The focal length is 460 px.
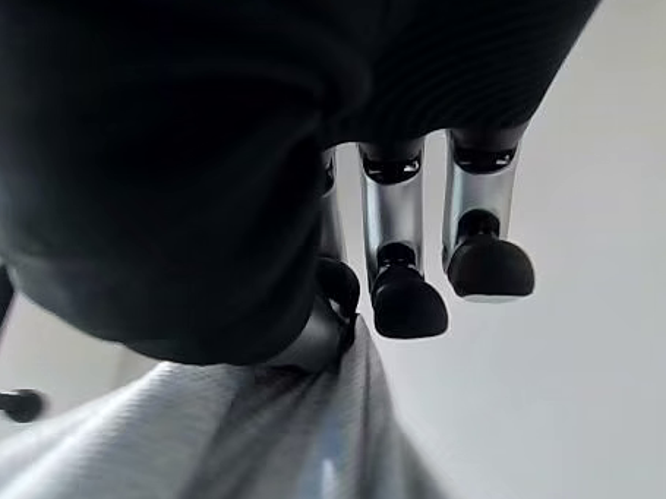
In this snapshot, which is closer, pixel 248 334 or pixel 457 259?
pixel 248 334

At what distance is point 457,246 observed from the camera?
140 mm

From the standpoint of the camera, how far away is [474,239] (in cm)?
13.4

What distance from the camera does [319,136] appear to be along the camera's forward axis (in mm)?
69

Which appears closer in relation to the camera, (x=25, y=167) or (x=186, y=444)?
(x=25, y=167)

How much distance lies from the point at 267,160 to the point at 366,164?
76 millimetres

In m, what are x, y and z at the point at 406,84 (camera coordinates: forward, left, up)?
(0.073, -0.011, 0.025)

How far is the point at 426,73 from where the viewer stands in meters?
0.072

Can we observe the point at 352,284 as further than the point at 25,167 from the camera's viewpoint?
Yes

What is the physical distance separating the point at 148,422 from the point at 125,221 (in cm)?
4.7

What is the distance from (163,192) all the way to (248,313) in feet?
0.104

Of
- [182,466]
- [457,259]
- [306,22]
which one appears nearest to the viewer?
[306,22]

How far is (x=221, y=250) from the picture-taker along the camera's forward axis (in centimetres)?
6.7

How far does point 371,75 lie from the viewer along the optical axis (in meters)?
0.066

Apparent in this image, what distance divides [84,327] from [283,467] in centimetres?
4.7

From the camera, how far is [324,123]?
6.6 centimetres

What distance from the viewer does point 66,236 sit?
61 mm

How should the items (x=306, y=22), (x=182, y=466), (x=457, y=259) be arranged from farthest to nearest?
(x=457, y=259), (x=182, y=466), (x=306, y=22)

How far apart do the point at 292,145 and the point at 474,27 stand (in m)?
0.029

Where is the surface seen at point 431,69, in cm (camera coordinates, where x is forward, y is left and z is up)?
(7.1, -1.4, 2.6)

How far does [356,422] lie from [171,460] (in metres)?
0.039

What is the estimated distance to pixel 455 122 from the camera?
88 mm

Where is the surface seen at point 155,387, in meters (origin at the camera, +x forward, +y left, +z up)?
(0.092, 0.036, -0.028)
